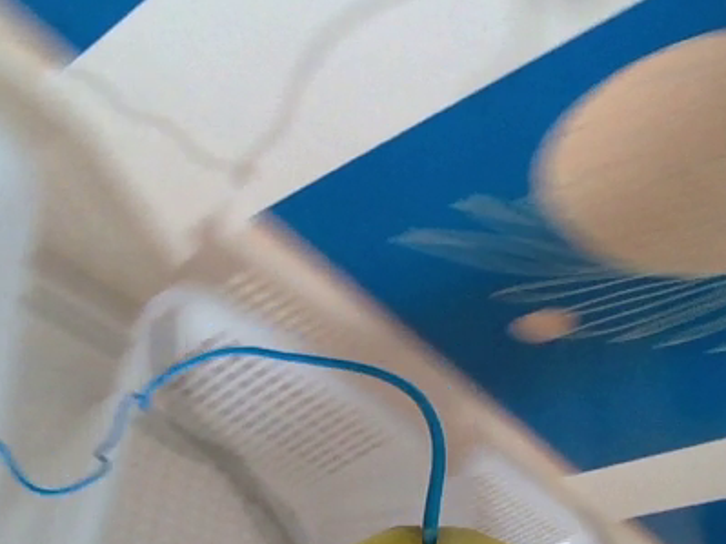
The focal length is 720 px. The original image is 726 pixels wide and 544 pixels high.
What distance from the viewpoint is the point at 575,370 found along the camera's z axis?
0.522 meters

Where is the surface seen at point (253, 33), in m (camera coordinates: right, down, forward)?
(-0.049, -0.109, 0.337)

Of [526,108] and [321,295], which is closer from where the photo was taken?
[526,108]

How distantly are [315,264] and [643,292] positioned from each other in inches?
8.29

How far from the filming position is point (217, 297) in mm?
406

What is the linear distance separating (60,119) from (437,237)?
21.3 cm

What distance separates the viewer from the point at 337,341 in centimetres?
51.2

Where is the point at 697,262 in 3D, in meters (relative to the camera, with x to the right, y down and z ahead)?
(0.205, -0.006, 0.423)

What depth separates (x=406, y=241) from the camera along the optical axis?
0.433 m

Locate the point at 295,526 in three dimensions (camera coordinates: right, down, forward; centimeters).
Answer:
(-4.9, 18.6, 52.0)

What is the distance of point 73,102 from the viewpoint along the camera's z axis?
37.8 centimetres

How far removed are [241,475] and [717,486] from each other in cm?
45.6

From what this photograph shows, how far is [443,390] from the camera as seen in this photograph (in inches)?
21.99

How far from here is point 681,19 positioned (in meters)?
0.308

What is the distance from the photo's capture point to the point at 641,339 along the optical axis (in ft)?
1.599

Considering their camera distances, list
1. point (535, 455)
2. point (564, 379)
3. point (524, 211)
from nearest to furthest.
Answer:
point (524, 211), point (564, 379), point (535, 455)

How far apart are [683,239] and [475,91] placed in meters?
0.162

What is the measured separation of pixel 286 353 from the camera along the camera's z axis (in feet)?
1.449

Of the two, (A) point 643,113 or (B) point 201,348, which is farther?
(B) point 201,348

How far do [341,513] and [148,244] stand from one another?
23.9 cm

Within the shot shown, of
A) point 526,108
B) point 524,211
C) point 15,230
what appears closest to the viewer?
point 15,230

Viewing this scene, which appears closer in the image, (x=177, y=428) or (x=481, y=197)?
(x=481, y=197)

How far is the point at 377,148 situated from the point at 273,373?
0.512ft
